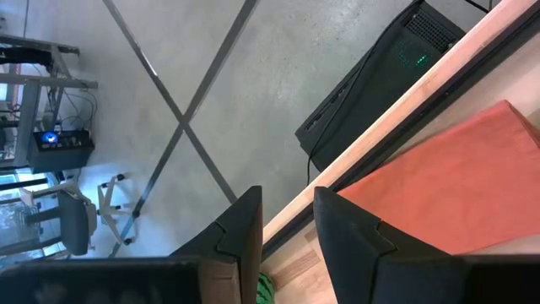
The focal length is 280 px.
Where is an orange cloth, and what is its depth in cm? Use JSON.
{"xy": [454, 192], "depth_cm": 29.4}
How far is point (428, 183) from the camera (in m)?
0.310
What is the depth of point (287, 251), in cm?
45.9
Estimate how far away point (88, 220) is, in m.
2.027
